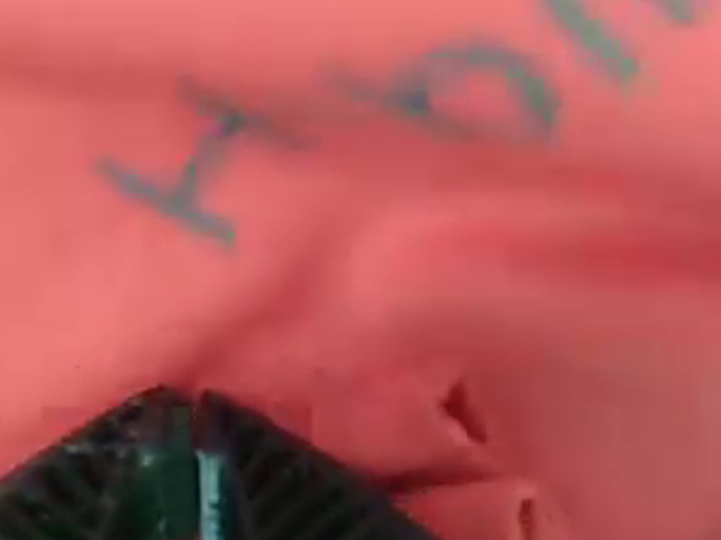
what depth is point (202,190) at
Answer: Estimated at 12.5 cm.
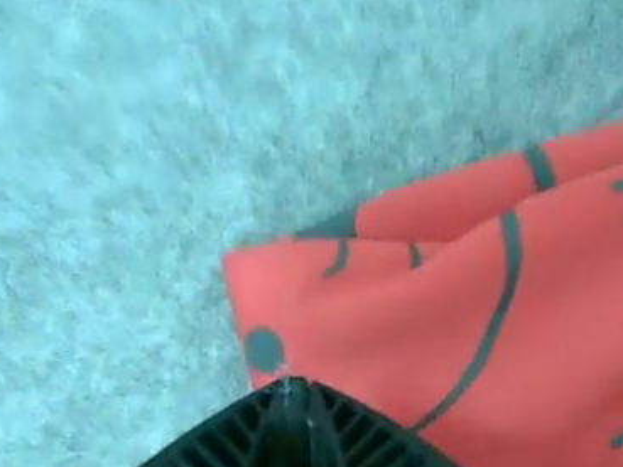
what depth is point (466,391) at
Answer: Estimated at 14.1 cm.
